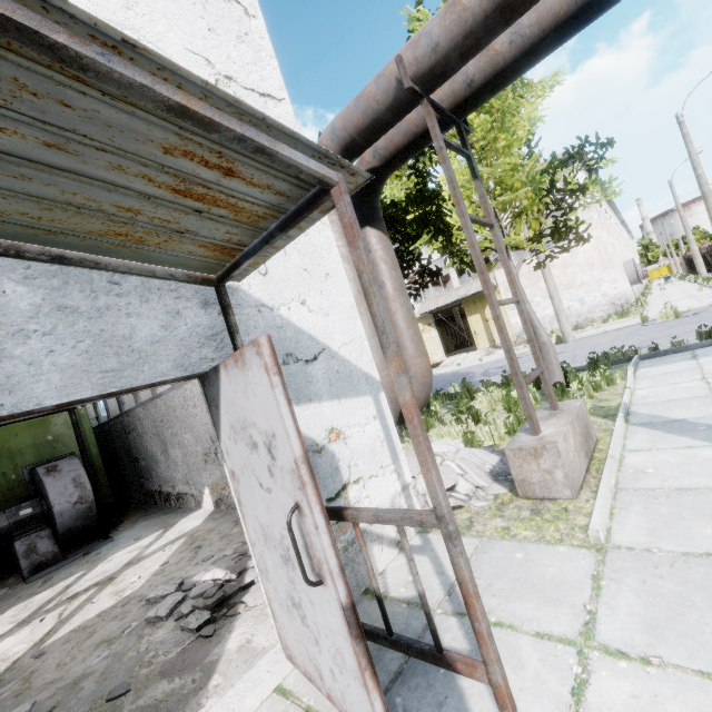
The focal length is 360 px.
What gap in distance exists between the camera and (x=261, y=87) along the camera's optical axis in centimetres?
404

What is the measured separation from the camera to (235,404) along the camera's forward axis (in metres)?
2.24

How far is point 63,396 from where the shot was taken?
6.83 ft

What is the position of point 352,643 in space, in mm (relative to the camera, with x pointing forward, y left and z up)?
(1734, 19, -1401)

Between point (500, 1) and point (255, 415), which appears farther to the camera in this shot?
point (500, 1)

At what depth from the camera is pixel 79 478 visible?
718 cm

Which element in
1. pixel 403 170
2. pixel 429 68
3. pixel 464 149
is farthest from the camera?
pixel 403 170

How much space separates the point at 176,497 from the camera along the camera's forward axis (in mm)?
8547

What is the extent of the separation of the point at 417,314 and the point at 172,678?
26.1 m

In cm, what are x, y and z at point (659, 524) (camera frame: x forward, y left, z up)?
(290, -247, -137)

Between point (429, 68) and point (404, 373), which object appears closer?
point (404, 373)

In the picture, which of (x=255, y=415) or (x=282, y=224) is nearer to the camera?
(x=255, y=415)

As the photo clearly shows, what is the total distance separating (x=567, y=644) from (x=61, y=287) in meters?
3.78

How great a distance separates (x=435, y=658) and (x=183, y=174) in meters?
3.00

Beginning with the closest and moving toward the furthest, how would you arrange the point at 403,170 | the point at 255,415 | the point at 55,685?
the point at 255,415 < the point at 55,685 < the point at 403,170

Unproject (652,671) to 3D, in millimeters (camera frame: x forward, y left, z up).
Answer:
(1850, -1540, -1639)

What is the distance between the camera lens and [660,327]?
41.9ft

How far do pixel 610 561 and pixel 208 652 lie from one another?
3.27 m

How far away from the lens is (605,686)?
185 cm

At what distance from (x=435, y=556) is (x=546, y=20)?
583 centimetres

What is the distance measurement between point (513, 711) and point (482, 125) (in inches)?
332

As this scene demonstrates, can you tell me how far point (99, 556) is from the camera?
660cm

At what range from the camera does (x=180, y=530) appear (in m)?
6.63
